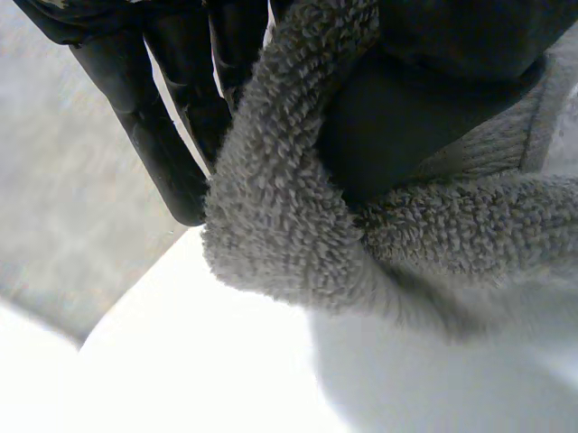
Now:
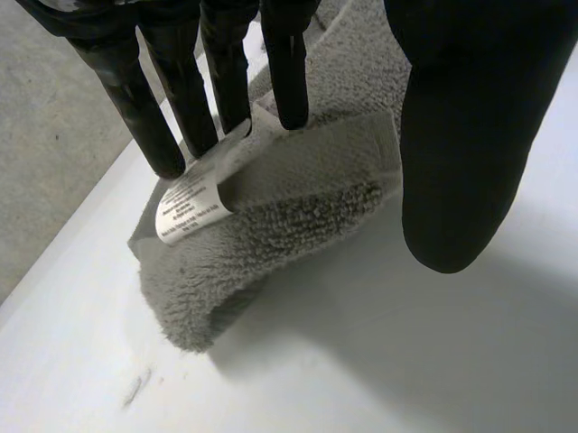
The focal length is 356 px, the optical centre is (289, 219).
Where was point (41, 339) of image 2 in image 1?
[138, 394]
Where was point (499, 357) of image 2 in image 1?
out of view
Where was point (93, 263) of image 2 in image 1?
[199, 318]
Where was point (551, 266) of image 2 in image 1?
out of view
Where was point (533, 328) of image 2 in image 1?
out of view
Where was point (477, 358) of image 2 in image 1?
out of view
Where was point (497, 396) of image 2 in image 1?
out of view
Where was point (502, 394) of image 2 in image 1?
out of view
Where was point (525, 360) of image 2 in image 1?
out of view
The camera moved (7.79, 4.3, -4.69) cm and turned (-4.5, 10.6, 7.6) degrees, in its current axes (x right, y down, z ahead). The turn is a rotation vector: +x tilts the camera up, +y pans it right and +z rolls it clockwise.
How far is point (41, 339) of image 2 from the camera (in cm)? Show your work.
Match in image 1: (138, 394)
Lens distortion: small
Corrected for the turn = (138, 394) rotated by (4.5, -10.6, -7.6) degrees = (86, 399)
Disparity in y = 399 - 339 = 60 px
Pixels from centre = 399 - 219 = 180 px
Depth = (focal length * move down - pixels from centre * move ahead) / disparity = (356 * 4.3 - 180 * (-4.69)) / 60 = (1530.8 - (-844.2)) / 60 = 2375 / 60 = 39.6 cm
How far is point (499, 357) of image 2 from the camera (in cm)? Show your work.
Match in image 1: out of view, so can't triangulate
Depth by eye ≈ 14.5 cm
